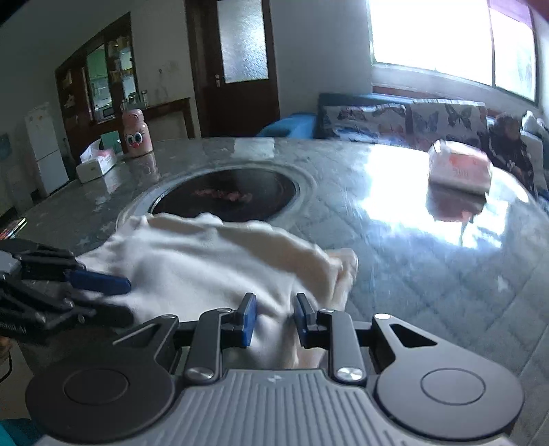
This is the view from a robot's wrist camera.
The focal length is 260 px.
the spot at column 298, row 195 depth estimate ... 364 mm.
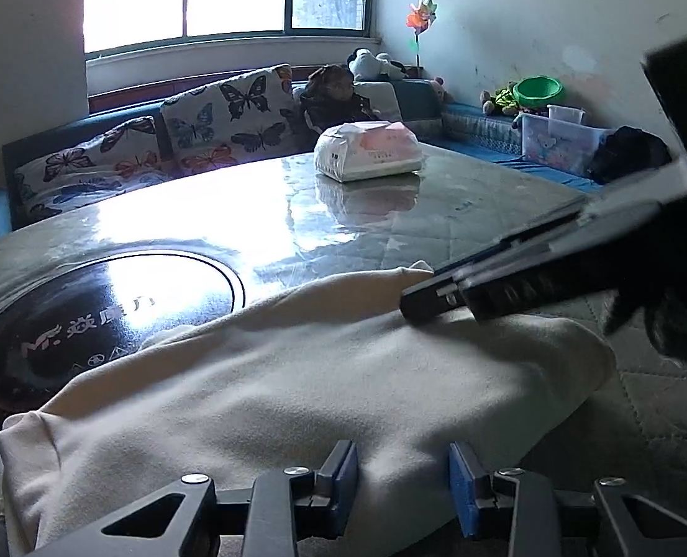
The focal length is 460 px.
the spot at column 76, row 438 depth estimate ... 169 mm.
